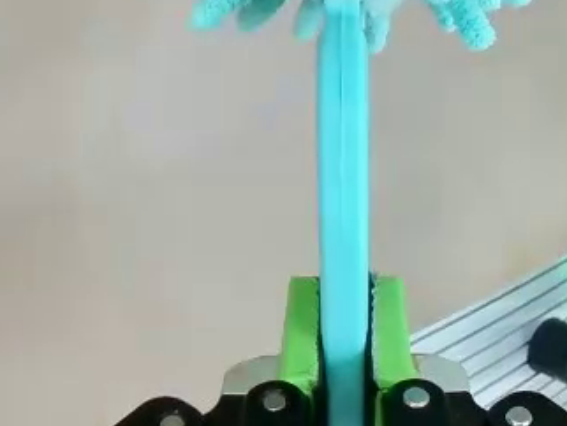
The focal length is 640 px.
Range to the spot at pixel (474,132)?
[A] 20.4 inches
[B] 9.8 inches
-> A
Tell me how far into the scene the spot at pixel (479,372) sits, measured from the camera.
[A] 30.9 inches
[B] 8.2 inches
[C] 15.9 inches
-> A
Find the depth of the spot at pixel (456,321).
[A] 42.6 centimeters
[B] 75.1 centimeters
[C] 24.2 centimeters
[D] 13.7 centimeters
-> B
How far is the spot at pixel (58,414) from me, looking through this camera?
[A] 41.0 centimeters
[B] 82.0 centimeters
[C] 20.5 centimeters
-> A
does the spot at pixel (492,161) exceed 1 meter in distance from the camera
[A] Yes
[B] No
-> B
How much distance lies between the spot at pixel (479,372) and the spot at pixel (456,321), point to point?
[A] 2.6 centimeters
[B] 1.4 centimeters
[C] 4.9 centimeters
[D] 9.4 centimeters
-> D
